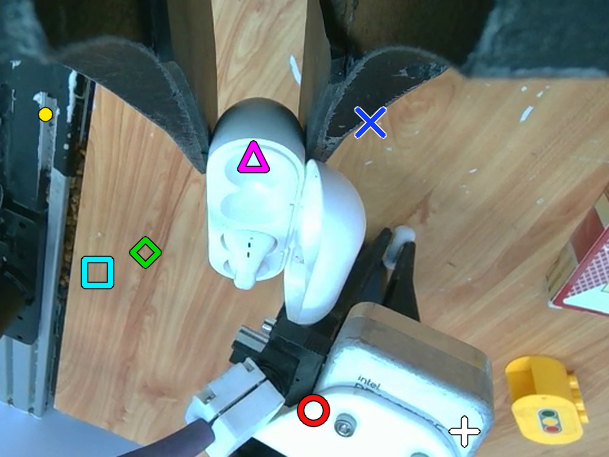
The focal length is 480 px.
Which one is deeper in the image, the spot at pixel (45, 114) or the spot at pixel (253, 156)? the spot at pixel (45, 114)
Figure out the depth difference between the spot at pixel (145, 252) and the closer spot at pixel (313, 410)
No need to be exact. 23cm
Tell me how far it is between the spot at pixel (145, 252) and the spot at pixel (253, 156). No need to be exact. 27cm
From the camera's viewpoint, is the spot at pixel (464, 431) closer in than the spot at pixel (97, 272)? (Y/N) Y
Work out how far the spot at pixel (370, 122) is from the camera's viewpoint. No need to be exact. 26cm
